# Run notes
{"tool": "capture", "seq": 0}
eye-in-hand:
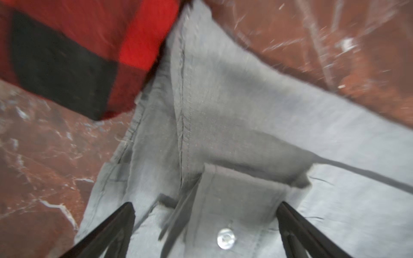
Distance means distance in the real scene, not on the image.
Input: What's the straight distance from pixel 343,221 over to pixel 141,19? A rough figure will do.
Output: 21cm
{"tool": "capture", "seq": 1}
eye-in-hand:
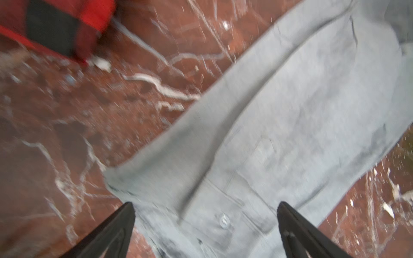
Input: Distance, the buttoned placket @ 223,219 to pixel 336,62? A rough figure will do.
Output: 29cm
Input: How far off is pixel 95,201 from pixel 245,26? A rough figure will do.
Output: 30cm
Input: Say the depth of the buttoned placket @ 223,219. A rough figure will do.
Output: 19cm
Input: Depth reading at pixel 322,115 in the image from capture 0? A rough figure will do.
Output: 12cm
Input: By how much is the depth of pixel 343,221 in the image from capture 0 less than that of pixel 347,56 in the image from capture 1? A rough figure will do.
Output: 10cm
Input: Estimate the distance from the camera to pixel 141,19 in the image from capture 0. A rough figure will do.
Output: 6cm
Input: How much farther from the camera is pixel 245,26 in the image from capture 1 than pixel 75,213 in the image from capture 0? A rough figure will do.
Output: 10cm
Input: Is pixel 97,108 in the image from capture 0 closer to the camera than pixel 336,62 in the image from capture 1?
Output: Yep
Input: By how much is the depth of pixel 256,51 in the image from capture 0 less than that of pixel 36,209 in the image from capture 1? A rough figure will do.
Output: 4cm
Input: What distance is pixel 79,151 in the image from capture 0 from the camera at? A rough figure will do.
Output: 12cm
